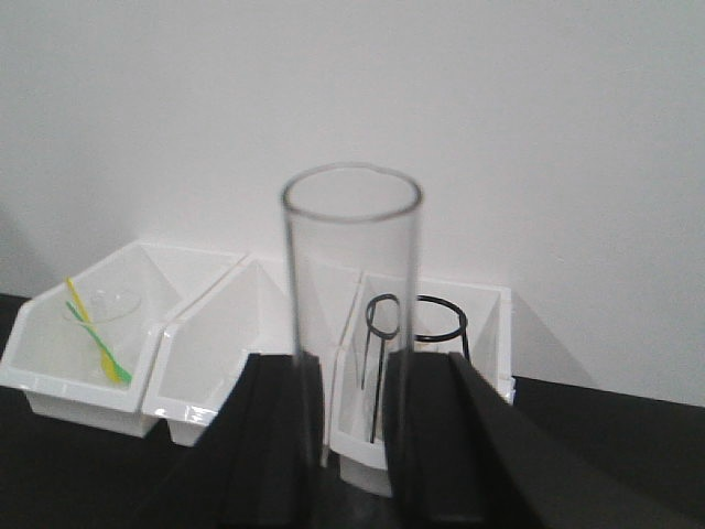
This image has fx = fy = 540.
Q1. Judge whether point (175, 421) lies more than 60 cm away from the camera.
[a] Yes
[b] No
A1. [b] No

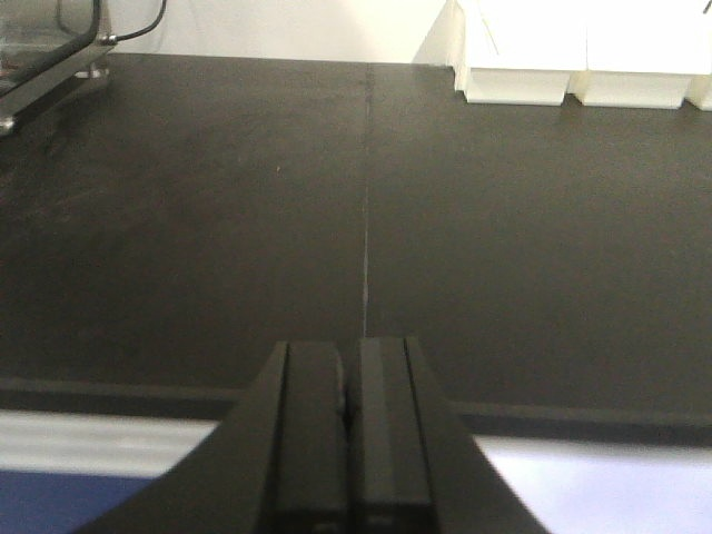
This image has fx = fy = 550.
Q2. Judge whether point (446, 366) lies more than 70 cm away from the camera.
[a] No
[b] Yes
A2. [a] No

